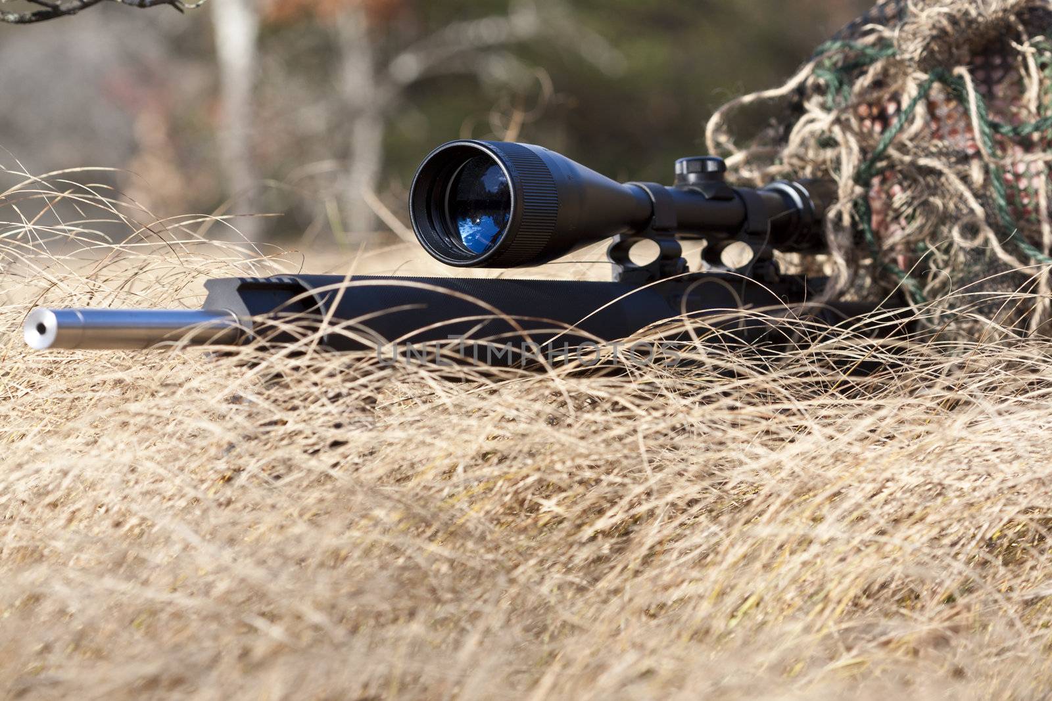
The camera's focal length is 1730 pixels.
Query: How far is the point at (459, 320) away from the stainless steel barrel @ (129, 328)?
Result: 157 mm
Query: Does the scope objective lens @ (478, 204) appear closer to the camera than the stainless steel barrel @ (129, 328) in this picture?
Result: No
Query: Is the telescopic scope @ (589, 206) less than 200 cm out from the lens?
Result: Yes
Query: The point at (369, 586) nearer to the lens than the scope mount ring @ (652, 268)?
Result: Yes
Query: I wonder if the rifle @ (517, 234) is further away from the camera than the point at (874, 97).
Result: No
